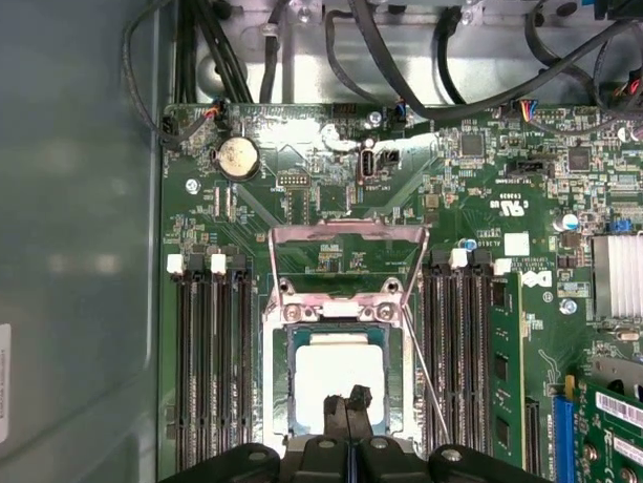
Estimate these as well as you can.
measured distance the expansion card located at (616, 415) to the cpu located at (338, 376) (millimetres)	120
lens-to-expansion card located at (616, 415) distance (millimetres)	174
the surface at (126, 466) distance from viewpoint (millimetres)	180
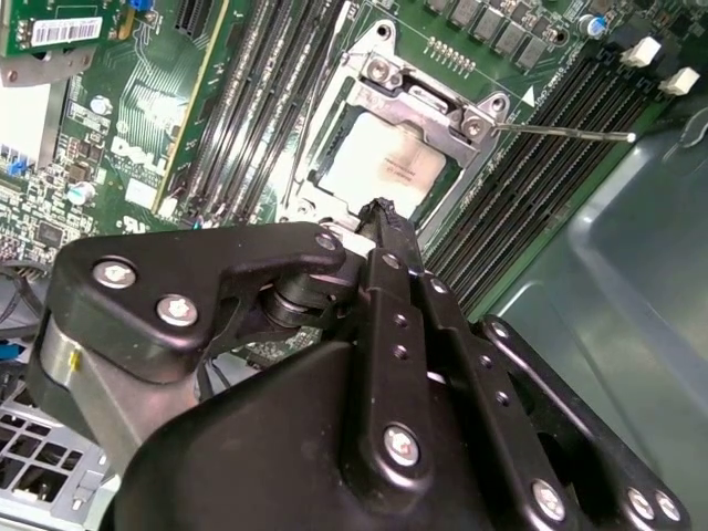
measured distance the cpu located at (382, 166) to the surface at (313, 387) (millimetres)	133
lens-to-cpu located at (382, 166) distance (millimetres)	193
the surface at (61, 180) distance from viewpoint (millimetres)	208
